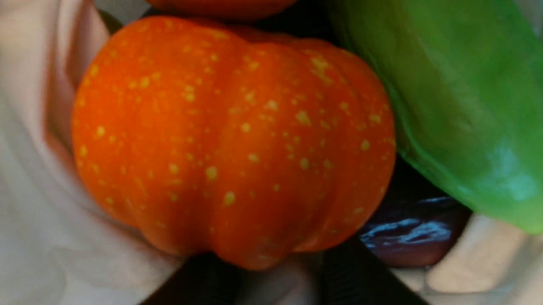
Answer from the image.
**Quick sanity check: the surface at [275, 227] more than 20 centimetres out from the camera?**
Nope.

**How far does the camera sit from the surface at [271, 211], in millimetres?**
79 millimetres.

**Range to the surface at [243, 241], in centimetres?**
7.9 centimetres.

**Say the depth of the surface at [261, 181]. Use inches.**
3.0 inches.

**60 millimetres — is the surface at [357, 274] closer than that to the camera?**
Nope.

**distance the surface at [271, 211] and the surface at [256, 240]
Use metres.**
0.007 metres.

